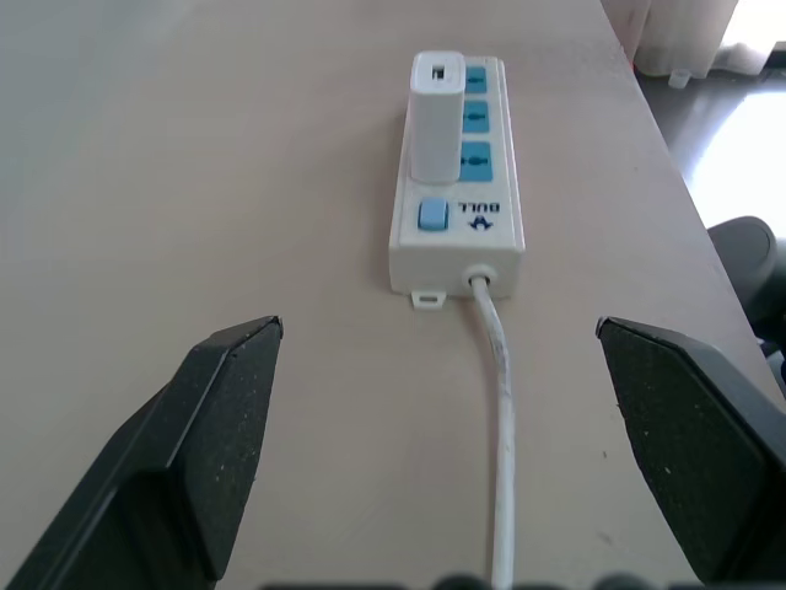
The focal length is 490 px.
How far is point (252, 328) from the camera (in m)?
0.091
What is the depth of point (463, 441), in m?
0.177
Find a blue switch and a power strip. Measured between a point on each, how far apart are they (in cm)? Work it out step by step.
Blue switch: pixel (432, 215), depth ≈ 19.9 cm
Power strip: pixel (457, 230), depth ≈ 19.7 cm
Difference in the image plane ≈ 1.2 cm
Depth difference = 19.9 − 19.7 = 0.2 cm
Total distance = √(difference in the image plane² + depth difference²) = √(1.2² + 0.2²) = 1.2 cm
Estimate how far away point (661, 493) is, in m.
0.080
